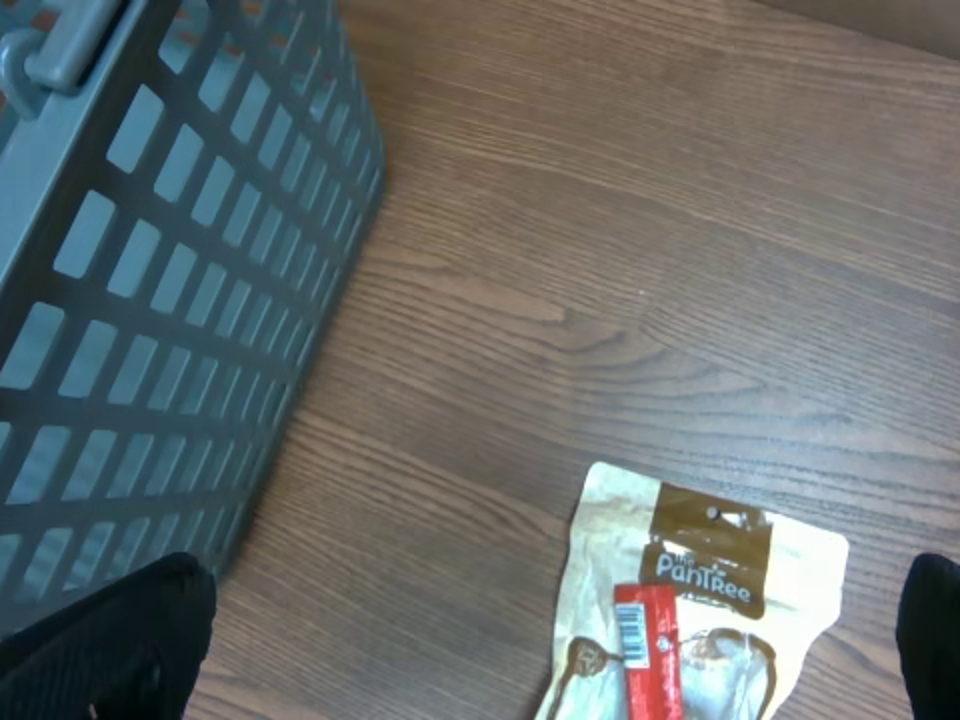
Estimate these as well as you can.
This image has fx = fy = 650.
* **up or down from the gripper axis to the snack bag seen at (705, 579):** down
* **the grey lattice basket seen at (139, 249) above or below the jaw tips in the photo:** above
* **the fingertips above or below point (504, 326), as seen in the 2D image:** below
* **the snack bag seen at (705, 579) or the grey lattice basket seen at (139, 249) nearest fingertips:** the grey lattice basket
